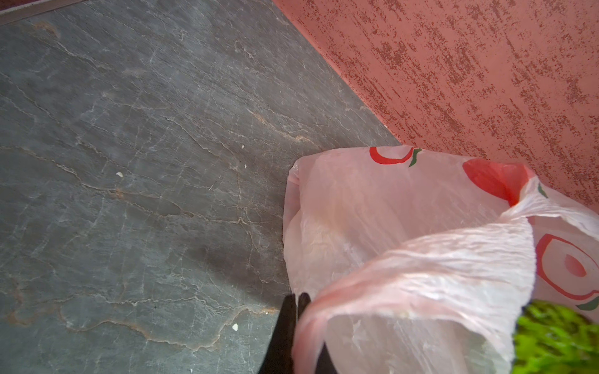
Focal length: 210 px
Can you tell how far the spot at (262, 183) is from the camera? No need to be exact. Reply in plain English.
31 cm or so.
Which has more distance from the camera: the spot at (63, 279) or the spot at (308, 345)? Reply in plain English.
The spot at (63, 279) sits farther back.
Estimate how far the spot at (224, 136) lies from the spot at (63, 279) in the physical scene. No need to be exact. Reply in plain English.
20 cm or so.
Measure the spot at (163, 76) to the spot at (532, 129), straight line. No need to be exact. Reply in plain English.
approx 79 cm
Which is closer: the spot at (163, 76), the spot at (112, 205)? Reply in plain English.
I'd say the spot at (112, 205).
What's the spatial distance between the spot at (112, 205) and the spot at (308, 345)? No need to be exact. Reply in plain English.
Roughly 23 cm in a straight line.
